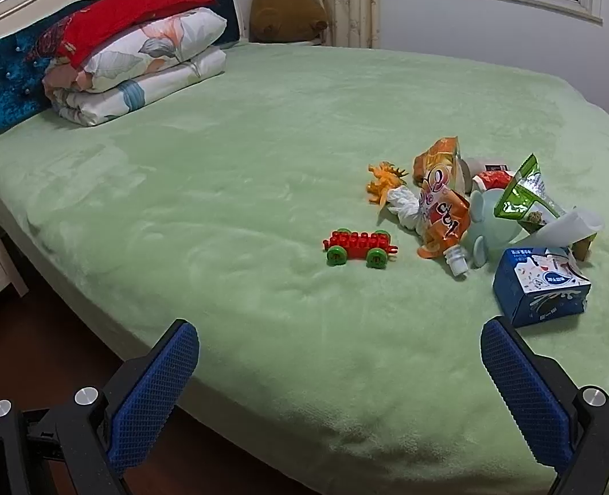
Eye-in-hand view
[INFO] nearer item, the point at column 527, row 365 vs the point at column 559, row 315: The point at column 527, row 365.
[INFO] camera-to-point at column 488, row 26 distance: 171cm.
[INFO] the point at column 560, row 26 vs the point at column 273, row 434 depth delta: 114cm.
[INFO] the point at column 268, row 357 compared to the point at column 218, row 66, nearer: The point at column 268, row 357.
